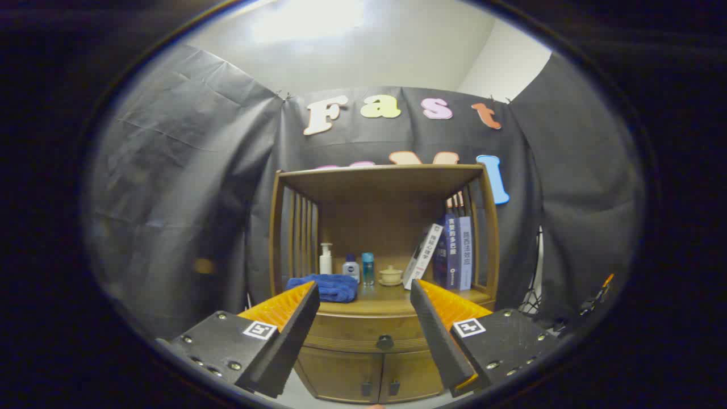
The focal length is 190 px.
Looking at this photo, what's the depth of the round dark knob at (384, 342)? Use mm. 327 mm
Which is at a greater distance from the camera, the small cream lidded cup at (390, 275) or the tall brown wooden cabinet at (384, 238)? the tall brown wooden cabinet
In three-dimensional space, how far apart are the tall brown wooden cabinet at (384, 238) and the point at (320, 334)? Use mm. 482 mm
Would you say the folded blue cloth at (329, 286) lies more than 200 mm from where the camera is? yes
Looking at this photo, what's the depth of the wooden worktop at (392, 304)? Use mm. 416 mm
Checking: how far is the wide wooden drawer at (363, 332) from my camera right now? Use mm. 349 mm
